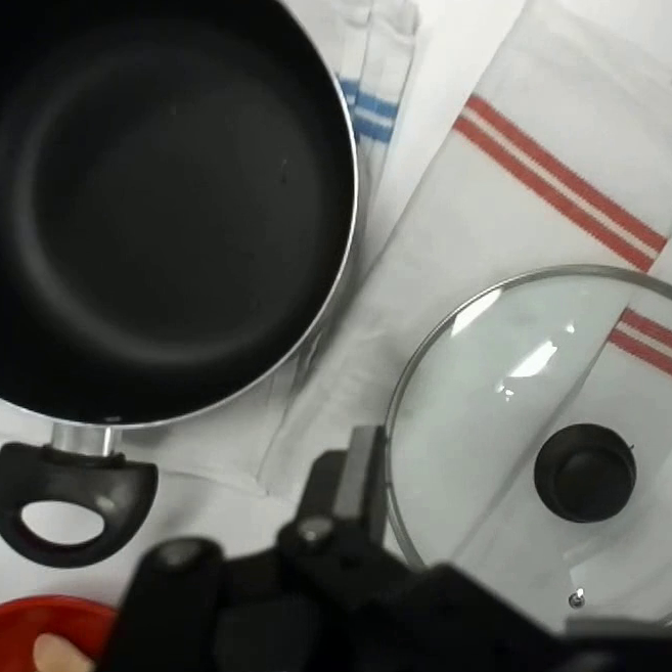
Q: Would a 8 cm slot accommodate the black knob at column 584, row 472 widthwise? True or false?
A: True
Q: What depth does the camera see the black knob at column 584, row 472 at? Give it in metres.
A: The depth is 0.446 m.
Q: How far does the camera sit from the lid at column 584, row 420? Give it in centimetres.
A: Looks like 48.2 cm.
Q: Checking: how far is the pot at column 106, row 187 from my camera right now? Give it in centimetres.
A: It's roughly 46.4 cm from the lens.
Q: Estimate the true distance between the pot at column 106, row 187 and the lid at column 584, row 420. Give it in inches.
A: I'd say 13.1 in.
